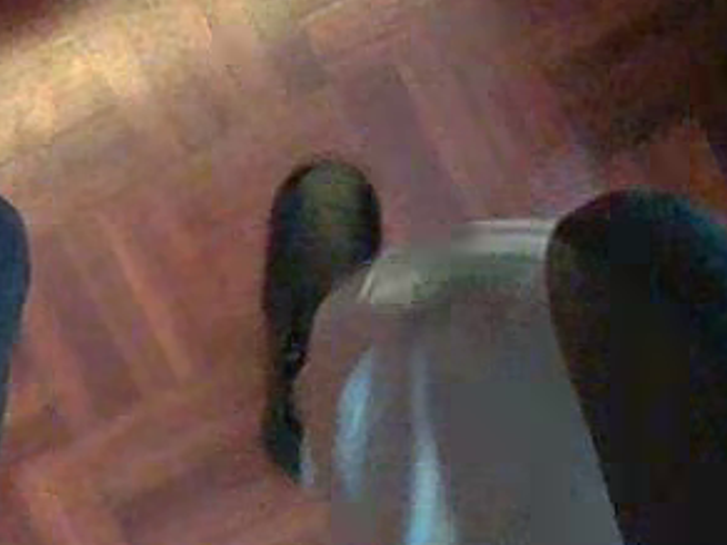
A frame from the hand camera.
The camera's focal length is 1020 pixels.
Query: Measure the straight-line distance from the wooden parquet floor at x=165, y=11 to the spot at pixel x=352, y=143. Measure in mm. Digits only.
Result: 143
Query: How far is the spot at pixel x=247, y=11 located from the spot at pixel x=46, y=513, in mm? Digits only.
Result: 342
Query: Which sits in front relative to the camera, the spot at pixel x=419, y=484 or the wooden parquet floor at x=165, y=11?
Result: spot at pixel x=419, y=484
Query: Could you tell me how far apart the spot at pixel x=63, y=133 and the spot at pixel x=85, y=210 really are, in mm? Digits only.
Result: 50
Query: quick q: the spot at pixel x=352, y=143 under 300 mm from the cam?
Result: no
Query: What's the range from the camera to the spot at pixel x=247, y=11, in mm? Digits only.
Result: 612
